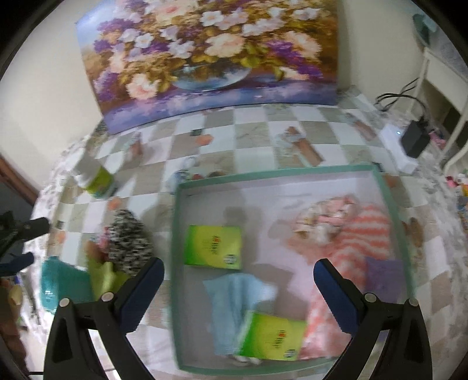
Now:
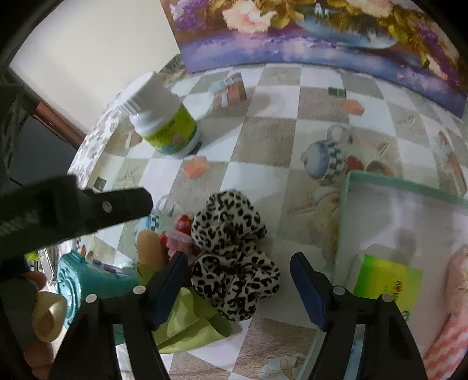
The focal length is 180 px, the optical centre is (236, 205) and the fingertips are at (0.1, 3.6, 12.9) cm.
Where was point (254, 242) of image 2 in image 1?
[138, 234]
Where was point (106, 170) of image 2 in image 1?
[62, 215]
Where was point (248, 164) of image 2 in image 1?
[139, 195]
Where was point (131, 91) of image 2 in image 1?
[74, 163]
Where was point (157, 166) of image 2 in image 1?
[94, 206]
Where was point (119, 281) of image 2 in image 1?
[78, 271]
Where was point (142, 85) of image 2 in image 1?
[79, 159]
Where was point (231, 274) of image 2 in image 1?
[125, 249]
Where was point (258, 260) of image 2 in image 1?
[140, 242]
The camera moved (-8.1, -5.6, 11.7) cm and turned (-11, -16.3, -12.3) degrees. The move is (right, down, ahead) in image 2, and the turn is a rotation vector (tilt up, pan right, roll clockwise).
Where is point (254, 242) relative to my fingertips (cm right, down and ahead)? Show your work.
Same point in image 1: (138, 234)
Lens distortion: large, but it has little effect on this depth
With the camera's turn undone = (138, 234) rotated by (11, 16.3, 12.3) degrees = (197, 184)
Shift in y = 184 - 242 = -58 px
Pixels from centre = 184 - 205 = -21 px
Depth = (focal length * move down - pixels from centre * move ahead) / shift = (180 * (-5.6) - (-21) * 11.7) / (-58) = (-1008 - (-245.7)) / (-58) = -762.3 / (-58) = 13.1 cm
Right of the camera = (x - centre x) * depth / focal length = (254 - 236) * 13.1 / 180 = 1.3 cm
Down from the camera = (y - centre y) * depth / focal length = (242 - 205) * 13.1 / 180 = 2.7 cm
Offset = (right, down, depth) - fingertips = (1.3, 2.7, 13.1) - (0.1, 3.6, 12.9) = (1.2, -0.9, 0.2) cm
Between the fingers? yes
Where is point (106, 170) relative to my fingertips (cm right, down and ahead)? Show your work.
Same point in image 1: (62, 215)
Lens distortion: too large to triangulate
Estimated depth: about 23.7 cm
Right of the camera: about -21.8 cm
Down from the camera: about -5.8 cm
Offset = (right, down, depth) - fingertips = (-21.8, -5.8, 23.7) - (0.1, 3.6, 12.9) = (-21.9, -9.4, 10.8) cm
Between the fingers? no
